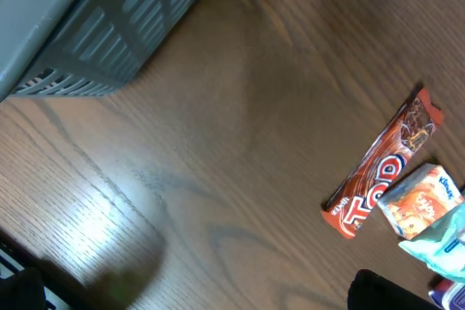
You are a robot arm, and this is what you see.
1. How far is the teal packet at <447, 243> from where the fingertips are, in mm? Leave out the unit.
368
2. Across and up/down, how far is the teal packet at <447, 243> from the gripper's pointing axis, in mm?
right by 273, then down by 143
